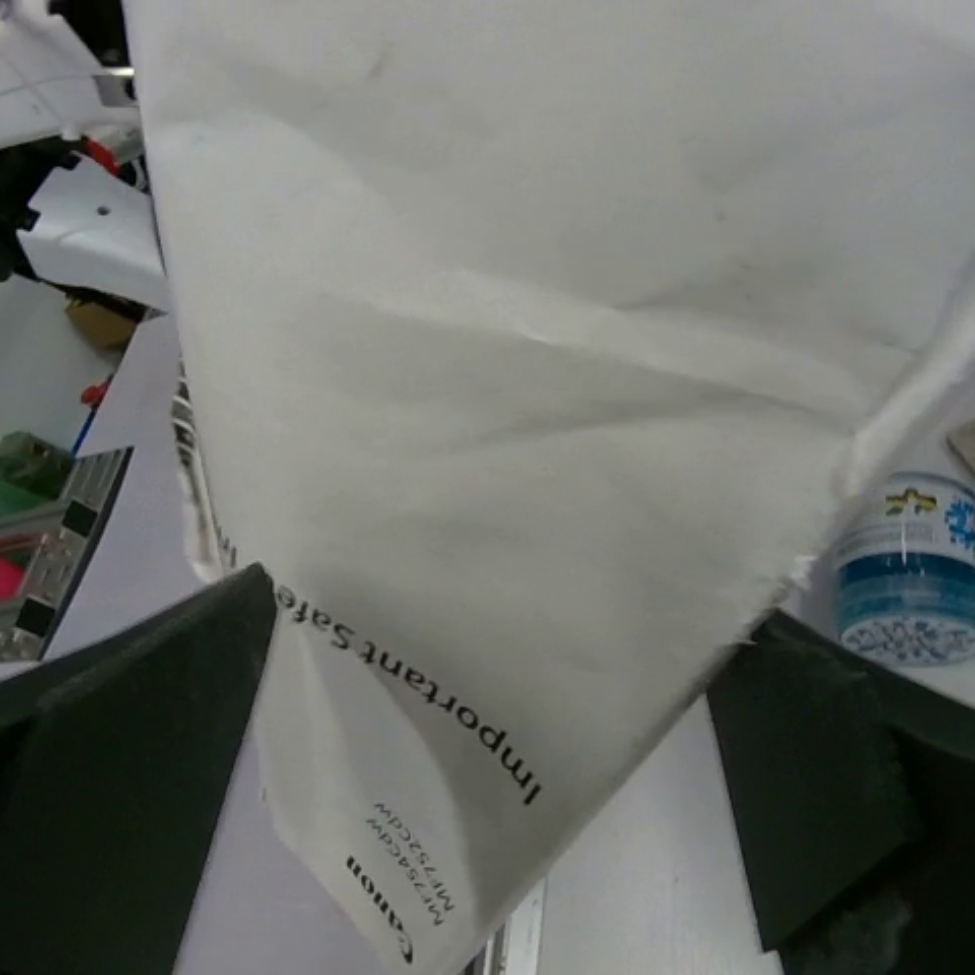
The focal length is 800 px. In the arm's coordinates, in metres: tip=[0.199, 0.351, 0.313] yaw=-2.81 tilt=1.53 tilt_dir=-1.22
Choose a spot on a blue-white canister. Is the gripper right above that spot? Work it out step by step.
Blue-white canister: at (908, 559)
Going straight down, the gripper lands at: (786, 879)
Gap right in the image ≈ 0.086 m
Gap up in the image ≈ 0.108 m
Image right, in the arm's axes = (cos(yaw), sin(yaw)) = (cos(-2.81), sin(-2.81)) = (-0.946, -0.326)
Image up, in the arm's axes = (-sin(yaw), cos(yaw)) = (0.326, -0.946)
Move = gap right * image right + gap up * image up = 0.086 * (-0.946, -0.326) + 0.108 * (0.326, -0.946) = (-0.046, -0.130) m
Target = tip + move = (0.199, 0.351) + (-0.046, -0.130) = (0.153, 0.221) m
Distance to move = sqrt((-0.046)^2 + (-0.130)^2) = 0.138 m
Lined up (within 0.02 m)? 0.138 >= 0.02, so no
